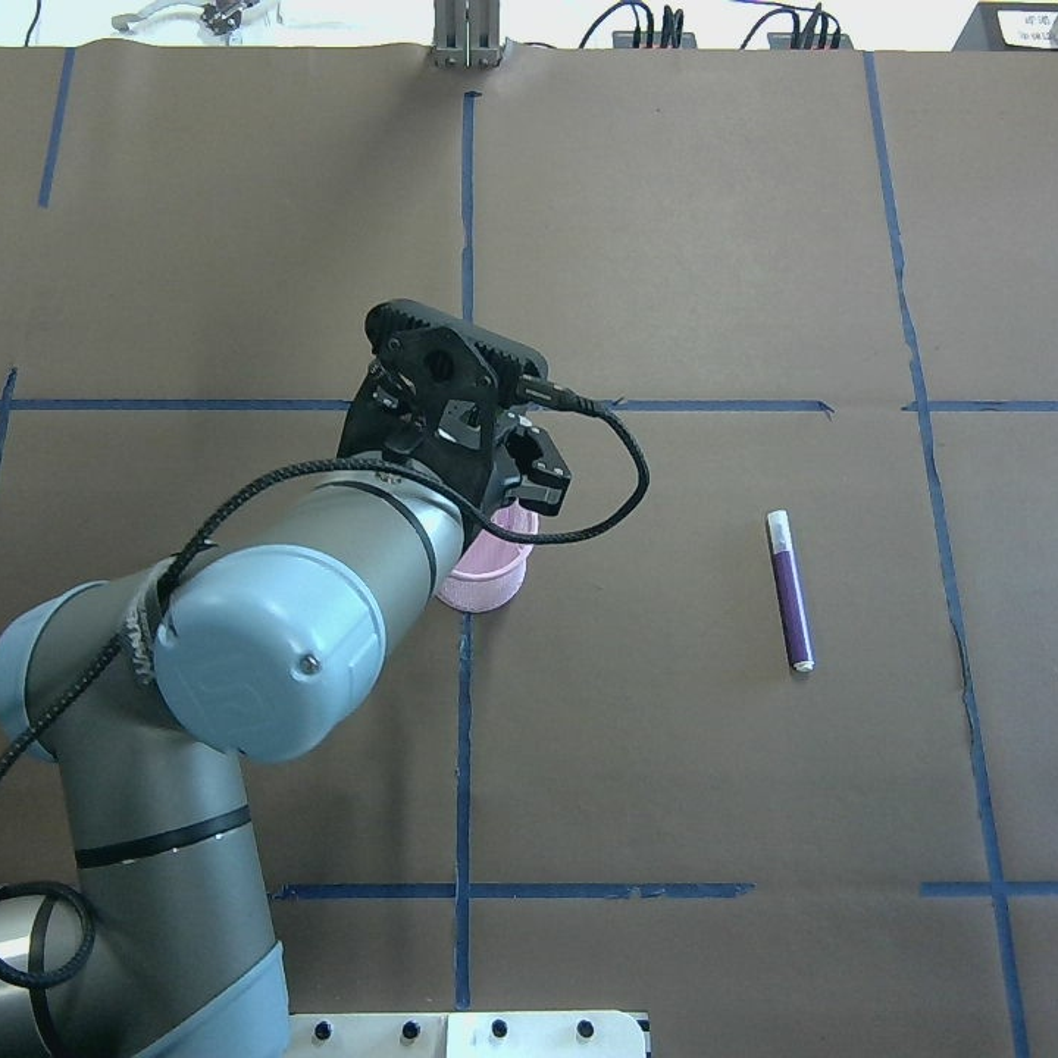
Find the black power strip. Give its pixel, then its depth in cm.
(642, 34), 113.3 cm
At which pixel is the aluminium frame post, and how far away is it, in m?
(466, 33), 0.993 m
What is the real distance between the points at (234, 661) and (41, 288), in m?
0.70
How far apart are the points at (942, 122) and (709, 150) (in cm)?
24.0
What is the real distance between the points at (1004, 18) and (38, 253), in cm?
102.9
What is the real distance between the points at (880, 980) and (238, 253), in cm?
80.2
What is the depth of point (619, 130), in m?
1.01
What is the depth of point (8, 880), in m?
0.76
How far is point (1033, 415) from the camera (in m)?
0.90
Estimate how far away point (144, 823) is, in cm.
42.2
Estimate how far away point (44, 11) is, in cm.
119.4
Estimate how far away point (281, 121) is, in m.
1.01
